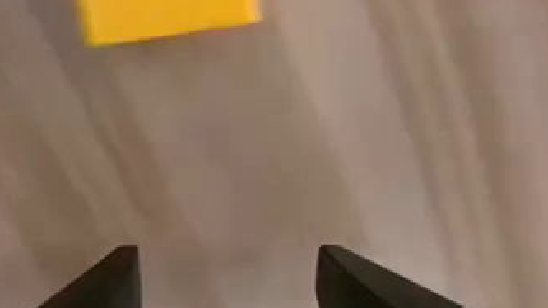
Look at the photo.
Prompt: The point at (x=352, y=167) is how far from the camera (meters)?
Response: About 0.118 meters.

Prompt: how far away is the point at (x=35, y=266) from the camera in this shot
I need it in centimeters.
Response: Depth: 11.2 centimeters.

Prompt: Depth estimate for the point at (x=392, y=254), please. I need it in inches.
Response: 4.9 inches from the camera.

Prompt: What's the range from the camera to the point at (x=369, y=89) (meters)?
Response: Close to 0.116 meters.

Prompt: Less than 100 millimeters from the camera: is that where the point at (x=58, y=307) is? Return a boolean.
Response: true

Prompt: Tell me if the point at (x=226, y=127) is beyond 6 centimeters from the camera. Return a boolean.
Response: true

